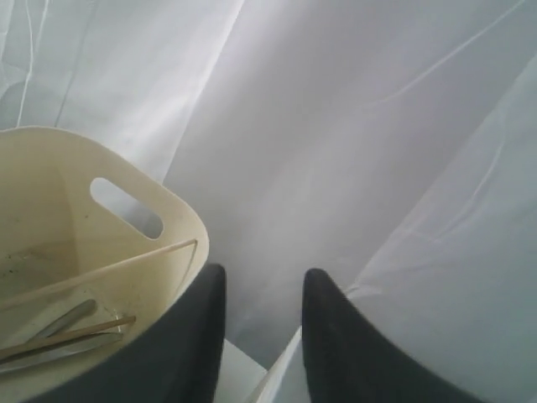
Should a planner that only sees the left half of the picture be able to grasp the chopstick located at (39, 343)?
Yes
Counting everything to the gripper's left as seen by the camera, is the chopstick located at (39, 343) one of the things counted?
Yes
